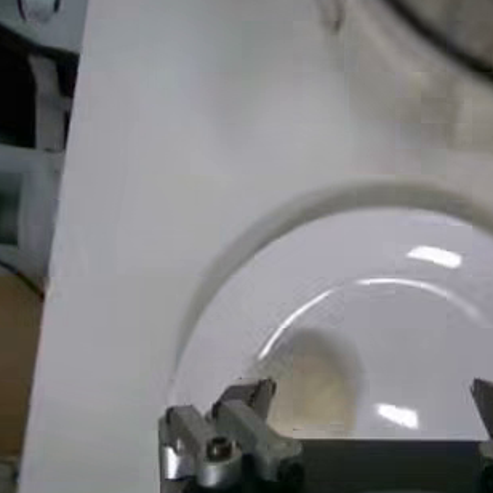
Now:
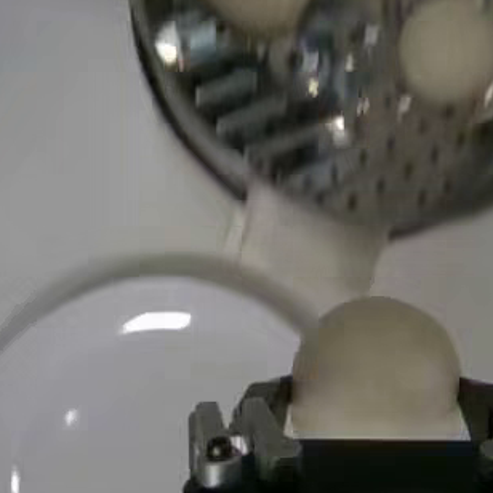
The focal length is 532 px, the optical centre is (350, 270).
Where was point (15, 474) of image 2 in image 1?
hidden
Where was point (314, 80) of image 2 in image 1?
out of view
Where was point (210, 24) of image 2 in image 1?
out of view
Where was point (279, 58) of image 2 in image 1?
out of view
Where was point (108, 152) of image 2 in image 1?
[281, 84]
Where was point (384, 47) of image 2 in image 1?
out of view
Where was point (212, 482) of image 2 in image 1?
on the gripper
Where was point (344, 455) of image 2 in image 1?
on the gripper
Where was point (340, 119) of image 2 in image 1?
out of view
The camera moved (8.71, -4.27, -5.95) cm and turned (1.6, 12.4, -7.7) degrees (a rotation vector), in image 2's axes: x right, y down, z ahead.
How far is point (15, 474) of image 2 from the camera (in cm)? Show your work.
Match in image 1: hidden, so can't triangulate
Estimated depth: about 41.3 cm
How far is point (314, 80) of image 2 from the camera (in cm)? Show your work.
Match in image 1: out of view, so can't triangulate
Estimated depth: about 35.7 cm
